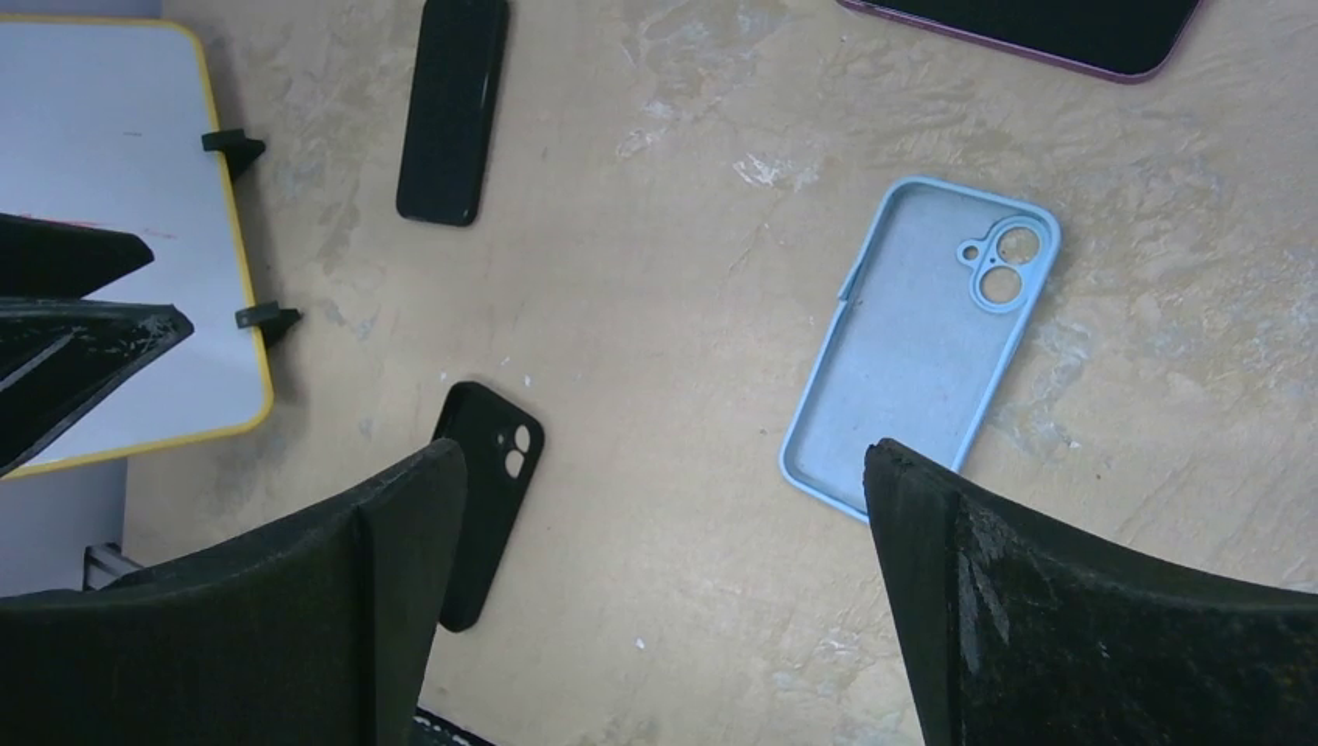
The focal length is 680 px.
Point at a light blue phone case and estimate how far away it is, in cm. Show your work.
Pixel: (922, 341)
Endpoints: (840, 508), (987, 193)
Size in the image = √((987 - 840)² + (508 - 193)²) = 348 px
Real size ≈ 15.3 cm
Distance = focal length × real size / size in the image = 680 × 15.3 / 348 = 29.9 cm
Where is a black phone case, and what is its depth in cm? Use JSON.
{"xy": [482, 418], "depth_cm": 42.4}
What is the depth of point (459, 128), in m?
0.429
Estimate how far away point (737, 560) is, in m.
0.344
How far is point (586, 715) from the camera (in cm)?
38.9
